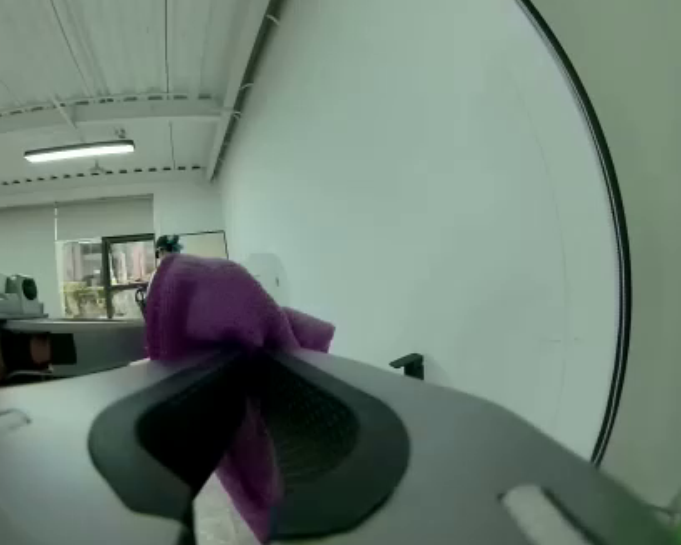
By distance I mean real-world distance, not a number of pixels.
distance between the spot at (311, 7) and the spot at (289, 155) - 856mm.
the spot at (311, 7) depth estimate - 853mm.
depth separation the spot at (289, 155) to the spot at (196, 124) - 761mm.
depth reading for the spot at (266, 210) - 1899mm.
